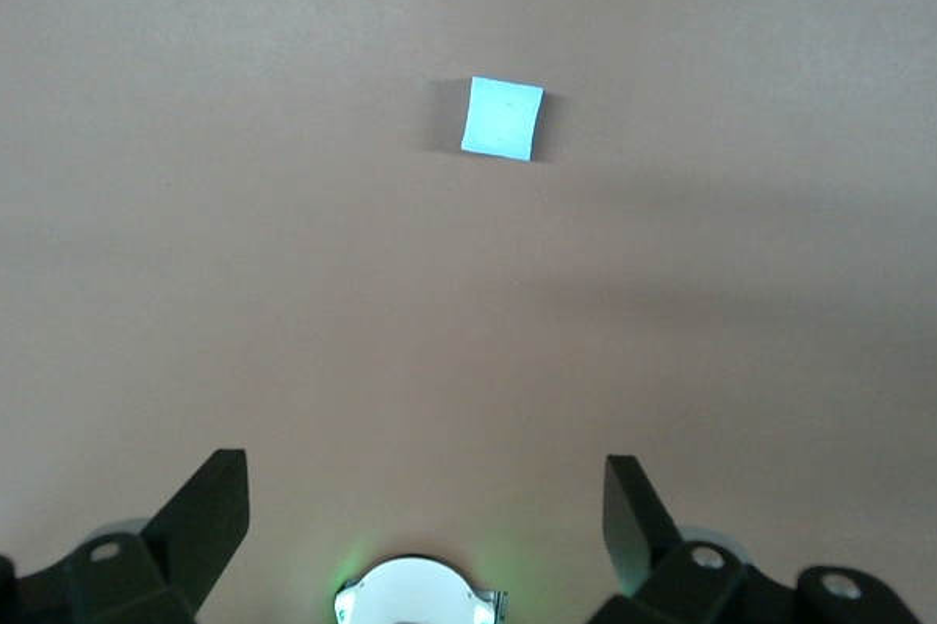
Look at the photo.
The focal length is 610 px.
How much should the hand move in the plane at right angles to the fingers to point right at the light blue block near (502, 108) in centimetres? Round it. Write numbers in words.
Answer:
Four centimetres to the right / sixteen centimetres up.
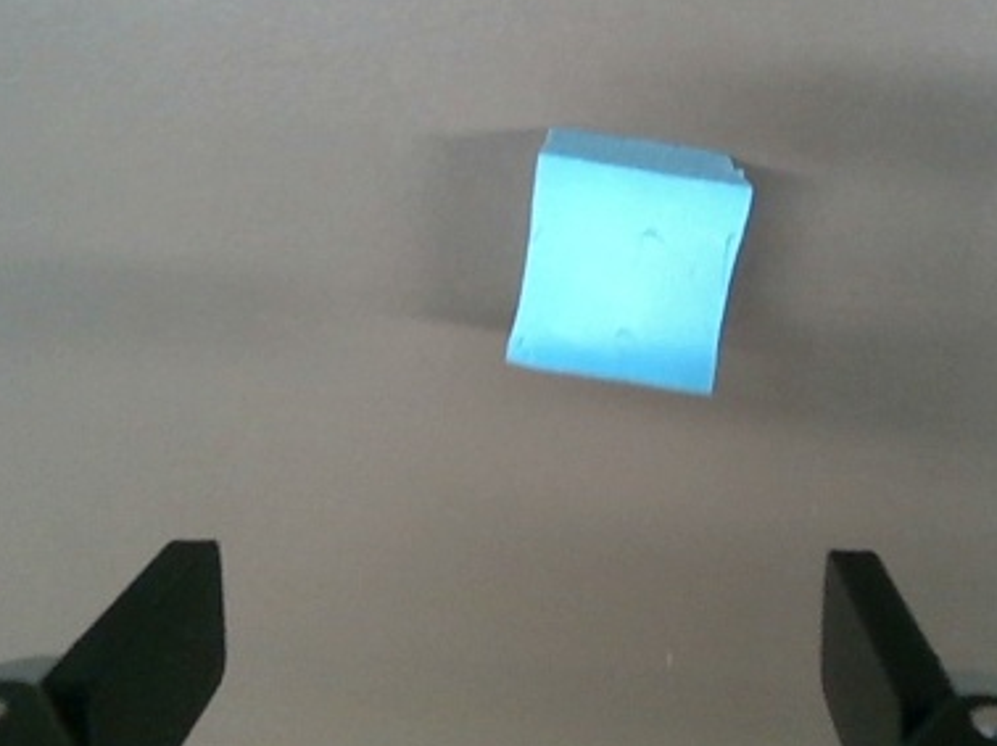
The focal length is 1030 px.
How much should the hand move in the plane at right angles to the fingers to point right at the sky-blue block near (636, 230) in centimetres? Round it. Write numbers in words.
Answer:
Two centimetres to the right / five centimetres up.
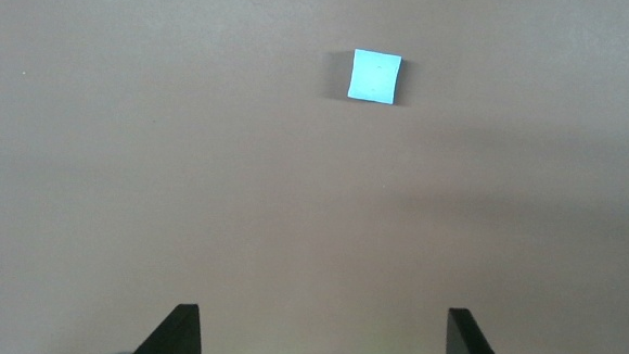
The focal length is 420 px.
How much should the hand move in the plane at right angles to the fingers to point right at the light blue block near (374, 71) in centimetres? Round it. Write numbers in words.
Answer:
Four centimetres to the right / sixteen centimetres up.
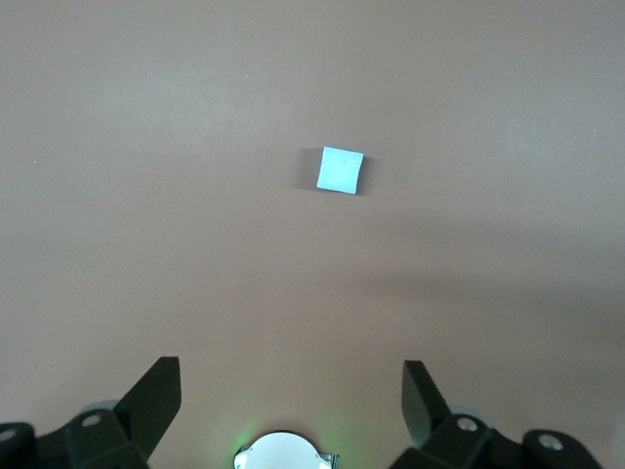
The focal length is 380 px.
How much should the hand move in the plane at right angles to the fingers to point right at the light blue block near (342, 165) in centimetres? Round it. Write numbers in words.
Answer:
Five centimetres to the right / fourteen centimetres up.
